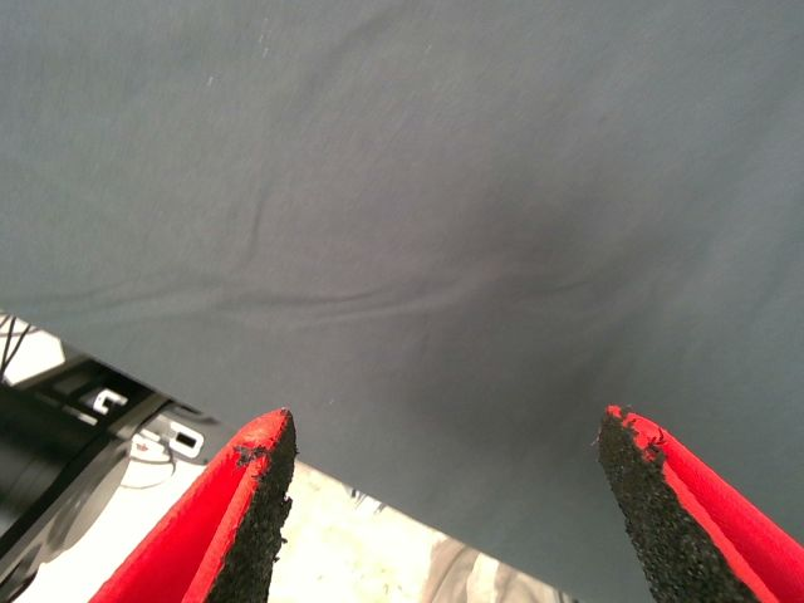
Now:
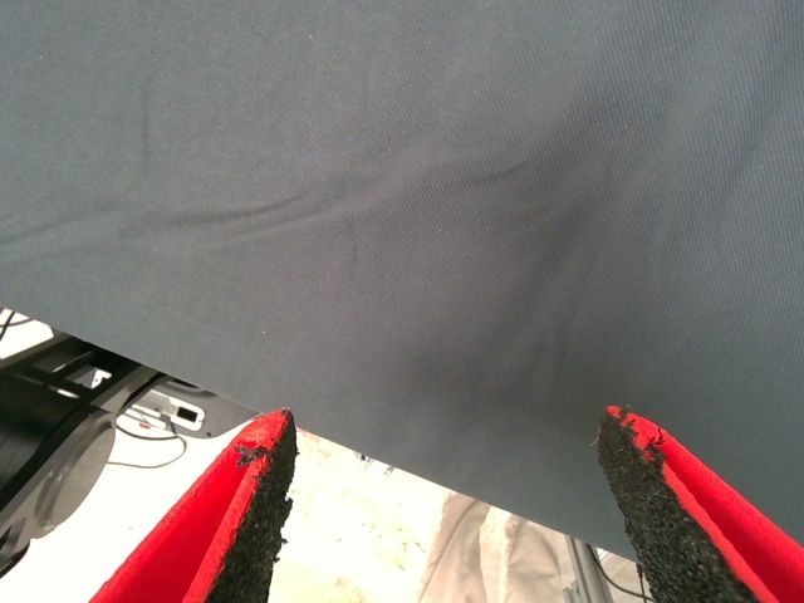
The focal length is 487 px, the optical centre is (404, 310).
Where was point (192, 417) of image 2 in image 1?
[191, 443]
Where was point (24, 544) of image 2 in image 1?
[34, 569]
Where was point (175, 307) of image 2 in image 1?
[255, 373]
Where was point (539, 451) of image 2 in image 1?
[568, 526]
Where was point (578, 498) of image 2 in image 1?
[600, 571]
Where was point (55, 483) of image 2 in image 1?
[73, 509]
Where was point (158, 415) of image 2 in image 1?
[158, 438]
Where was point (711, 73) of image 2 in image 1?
[747, 223]
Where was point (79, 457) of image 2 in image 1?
[96, 484]
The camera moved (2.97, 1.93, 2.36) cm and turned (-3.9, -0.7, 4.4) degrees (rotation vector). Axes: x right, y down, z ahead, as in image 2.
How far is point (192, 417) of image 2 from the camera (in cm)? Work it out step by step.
Match in image 1: (191, 443)
Lens distortion: small
Without the rotation = (191, 443) rotated by (3.9, 0.7, -4.4) degrees = (211, 423)
Shift in x = 211 − 192 = 19 px
Pixels from centre = 211 − 404 = -193 px
Depth = (focal length × move right − pixels from centre × move ahead) / shift = (487 × 2.97 − (-193) × 2.36) / 19 = (1446.39 − (-455.48)) / 19 = 1901.87 / 19 = 100.1 cm
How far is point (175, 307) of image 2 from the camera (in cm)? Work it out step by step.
Match in image 1: (255, 373)
Lens distortion: small
Without the rotation = (255, 373) rotated by (3.9, 0.7, -4.4) degrees = (266, 350)
Shift in x = 266 − 175 = 91 px
Pixels from centre = 266 − 404 = -138 px
Depth = (focal length × move right − pixels from centre × move ahead) / shift = (487 × 2.97 − (-138) × 2.36) / 91 = (1446.39 − (-325.68)) / 91 = 1772.07 / 91 = 19.5 cm
